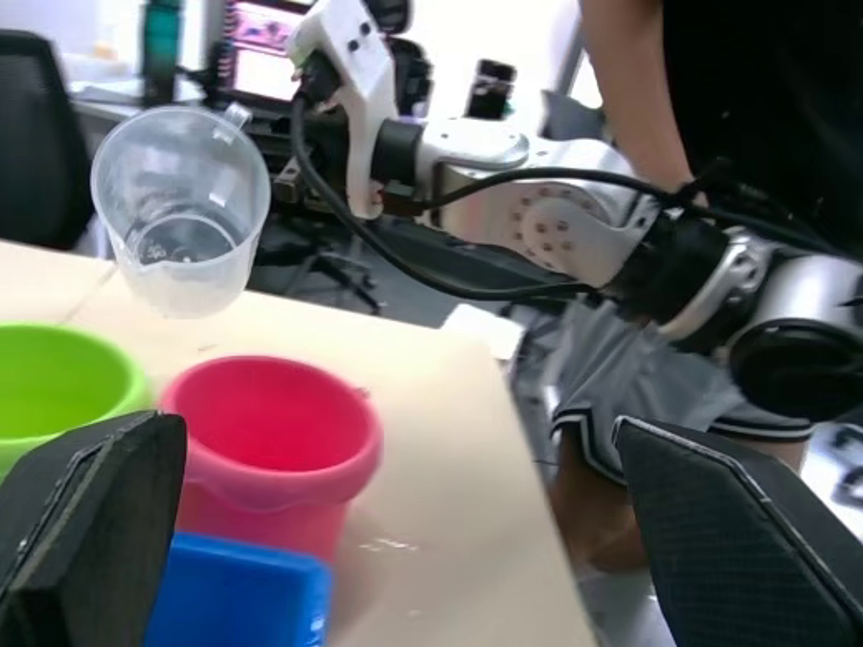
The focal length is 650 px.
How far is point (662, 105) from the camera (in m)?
0.553
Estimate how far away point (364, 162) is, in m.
0.364
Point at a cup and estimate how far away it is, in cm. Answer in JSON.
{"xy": [180, 203], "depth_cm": 37.1}
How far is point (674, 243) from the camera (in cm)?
33.1
